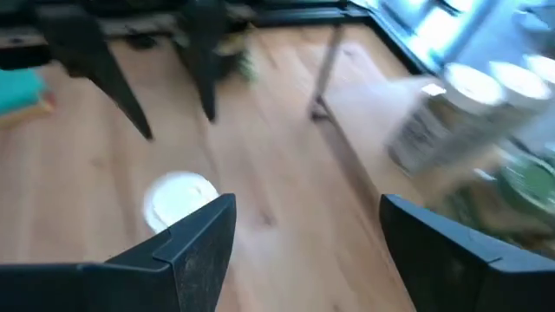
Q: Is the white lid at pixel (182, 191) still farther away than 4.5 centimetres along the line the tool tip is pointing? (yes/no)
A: Yes
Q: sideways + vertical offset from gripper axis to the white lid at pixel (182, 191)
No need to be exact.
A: Move the gripper 7 centimetres left and 3 centimetres down.
